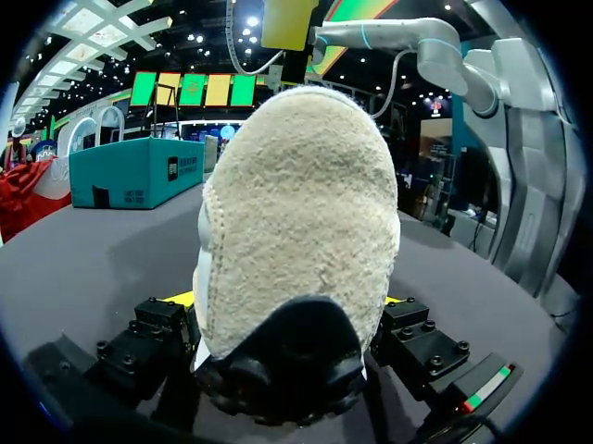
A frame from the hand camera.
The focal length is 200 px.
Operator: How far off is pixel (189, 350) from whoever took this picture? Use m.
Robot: 0.065 m
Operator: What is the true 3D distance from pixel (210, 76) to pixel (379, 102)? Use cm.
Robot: 481.7 cm
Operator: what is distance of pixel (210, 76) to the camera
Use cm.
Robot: 415.9 cm
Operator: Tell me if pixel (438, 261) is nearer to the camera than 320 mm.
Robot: yep
